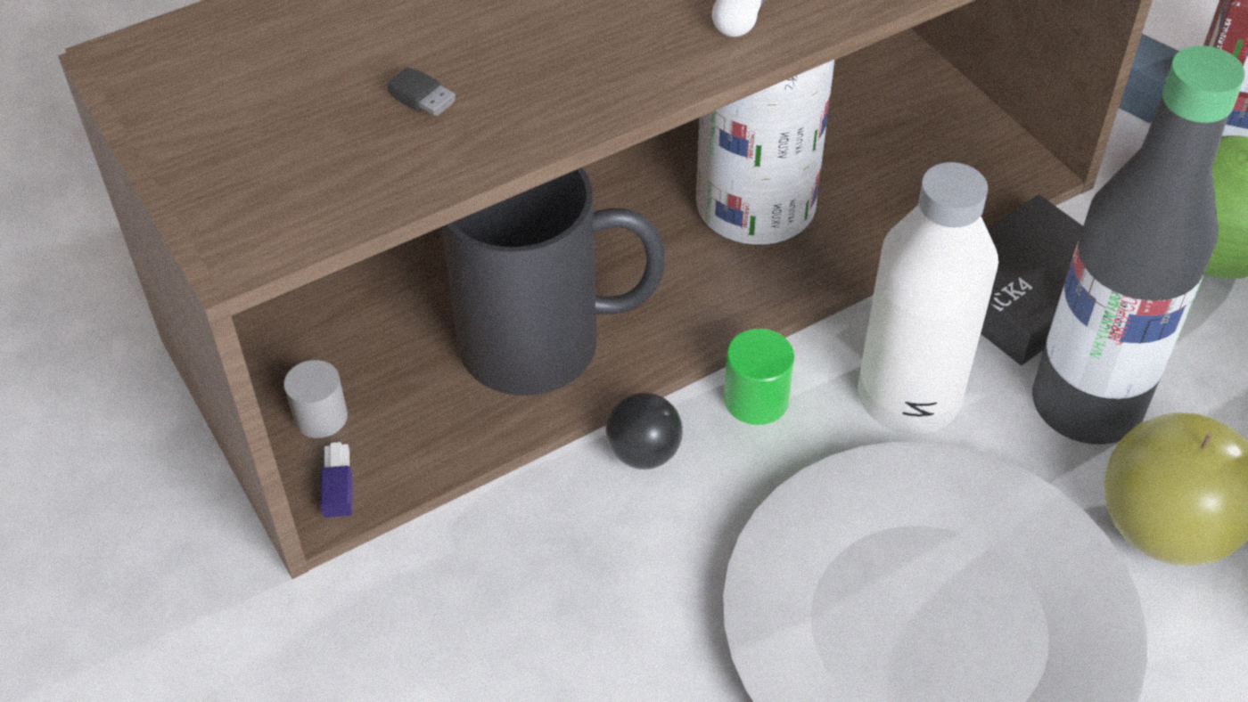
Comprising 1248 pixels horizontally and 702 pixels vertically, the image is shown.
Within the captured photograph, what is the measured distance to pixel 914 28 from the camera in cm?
103.2

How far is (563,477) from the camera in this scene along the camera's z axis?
822 millimetres

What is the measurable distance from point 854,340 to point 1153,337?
17.1 cm

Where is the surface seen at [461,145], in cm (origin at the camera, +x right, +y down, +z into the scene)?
(-7.0, -8.9, 68.5)

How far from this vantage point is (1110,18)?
0.865 m

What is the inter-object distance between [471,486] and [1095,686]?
0.319m

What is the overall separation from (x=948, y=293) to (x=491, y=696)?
288mm

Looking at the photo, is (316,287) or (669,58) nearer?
(669,58)

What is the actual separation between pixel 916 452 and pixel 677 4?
25.7 cm

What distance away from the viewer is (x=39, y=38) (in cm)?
104.8

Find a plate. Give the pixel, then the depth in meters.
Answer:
(930, 586), 0.775 meters

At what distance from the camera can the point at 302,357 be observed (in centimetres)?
86.2

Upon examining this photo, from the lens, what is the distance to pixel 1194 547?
74.6 cm

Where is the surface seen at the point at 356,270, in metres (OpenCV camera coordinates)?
(-0.153, -0.046, 0.903)

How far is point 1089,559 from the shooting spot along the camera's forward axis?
2.532 feet

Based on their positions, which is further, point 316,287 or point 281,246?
point 316,287

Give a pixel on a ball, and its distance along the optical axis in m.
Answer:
[644,430], 0.796 m

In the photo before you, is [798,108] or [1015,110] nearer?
[798,108]

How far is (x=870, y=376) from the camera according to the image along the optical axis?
82.7 centimetres
